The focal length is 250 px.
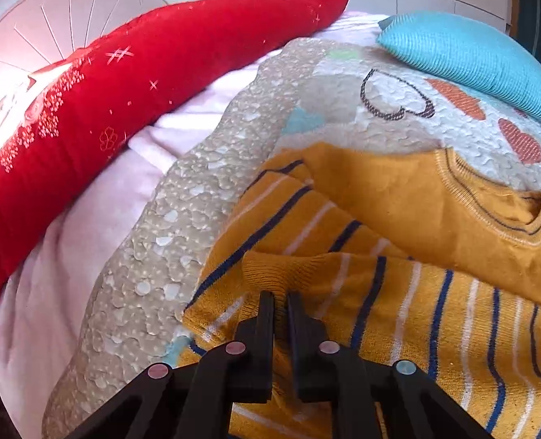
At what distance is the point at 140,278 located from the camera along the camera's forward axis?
0.582 feet

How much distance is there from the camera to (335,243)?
139 millimetres

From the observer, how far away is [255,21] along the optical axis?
1.219ft

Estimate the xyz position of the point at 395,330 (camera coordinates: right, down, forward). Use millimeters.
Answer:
(61, 54, 103)

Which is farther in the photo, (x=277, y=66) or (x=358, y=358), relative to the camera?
(x=277, y=66)

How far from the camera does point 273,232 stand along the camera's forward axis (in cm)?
15.0

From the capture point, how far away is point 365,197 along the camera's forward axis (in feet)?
0.589

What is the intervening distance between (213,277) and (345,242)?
7.9 cm

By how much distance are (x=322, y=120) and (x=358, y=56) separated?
0.233m

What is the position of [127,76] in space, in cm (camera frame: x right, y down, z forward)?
(-19.1, -19.5, 25.4)

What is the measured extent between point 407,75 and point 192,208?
1.211 feet

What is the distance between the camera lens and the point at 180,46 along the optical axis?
29.2 centimetres

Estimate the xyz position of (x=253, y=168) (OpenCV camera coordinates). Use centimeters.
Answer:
(-1.6, -4.8, 23.2)

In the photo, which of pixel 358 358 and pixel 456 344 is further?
pixel 456 344

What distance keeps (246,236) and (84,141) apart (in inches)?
10.62

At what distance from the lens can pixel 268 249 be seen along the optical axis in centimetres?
14.3

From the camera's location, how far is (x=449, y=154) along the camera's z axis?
0.187 metres

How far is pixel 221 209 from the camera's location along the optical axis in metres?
0.204

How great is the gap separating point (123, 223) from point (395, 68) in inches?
17.77

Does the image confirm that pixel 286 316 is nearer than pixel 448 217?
Yes

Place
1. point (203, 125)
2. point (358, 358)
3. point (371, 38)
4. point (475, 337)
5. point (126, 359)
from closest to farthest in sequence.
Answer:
point (358, 358) → point (475, 337) → point (126, 359) → point (203, 125) → point (371, 38)

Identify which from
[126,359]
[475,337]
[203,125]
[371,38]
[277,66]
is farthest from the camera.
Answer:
[371,38]

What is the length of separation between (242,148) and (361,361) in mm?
228
